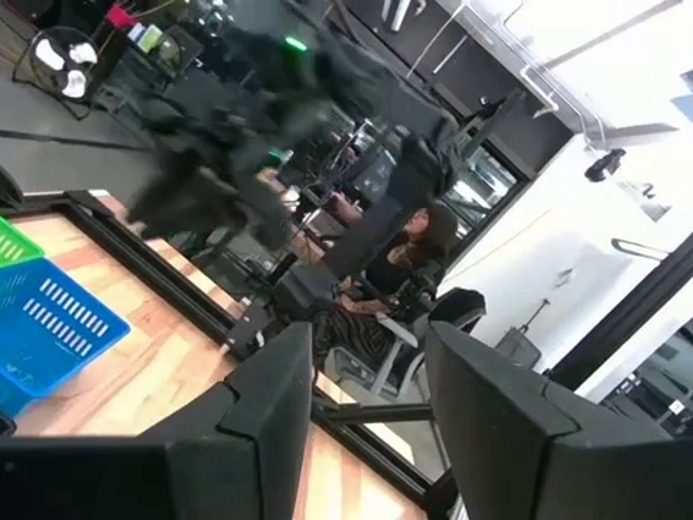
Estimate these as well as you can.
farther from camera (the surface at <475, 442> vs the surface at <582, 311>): The surface at <582, 311>
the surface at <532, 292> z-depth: 3.84 metres
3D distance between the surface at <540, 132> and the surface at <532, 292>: 1.36 metres
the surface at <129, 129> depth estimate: 4.37 metres
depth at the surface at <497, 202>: 4.12 metres
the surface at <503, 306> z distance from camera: 3.88 metres
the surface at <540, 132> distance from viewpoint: 4.00 metres
